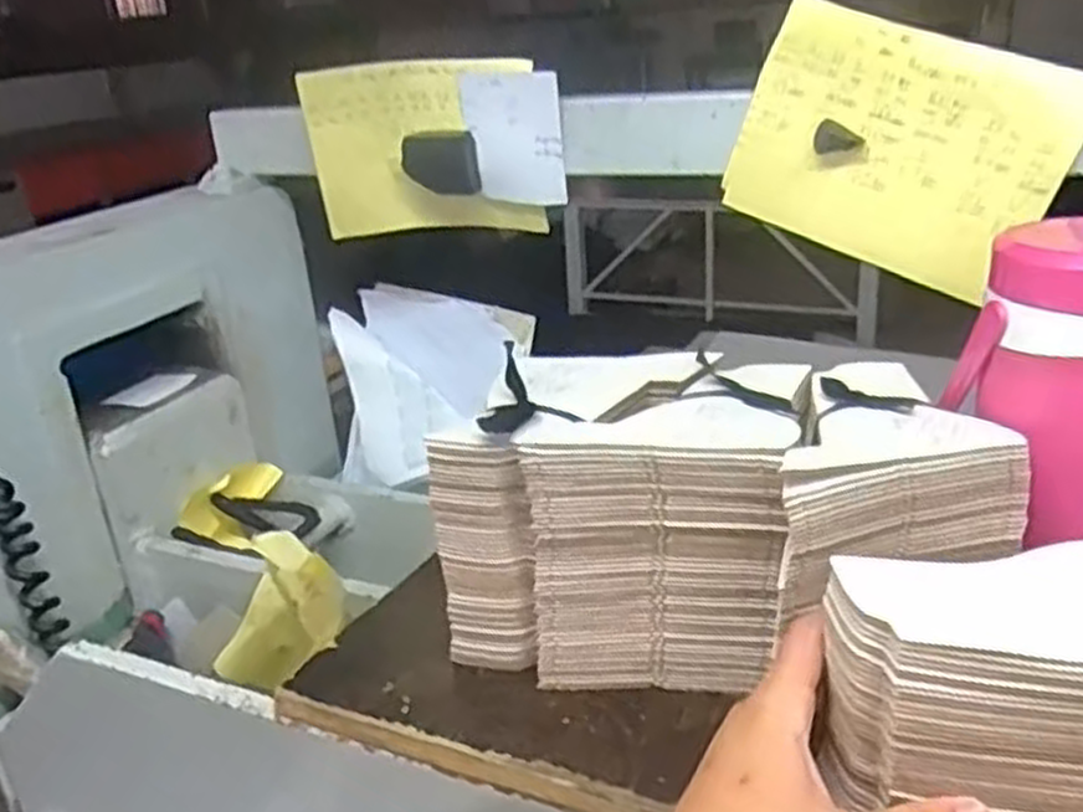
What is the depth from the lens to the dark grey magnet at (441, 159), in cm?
85.1
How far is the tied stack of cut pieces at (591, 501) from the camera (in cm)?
57.5
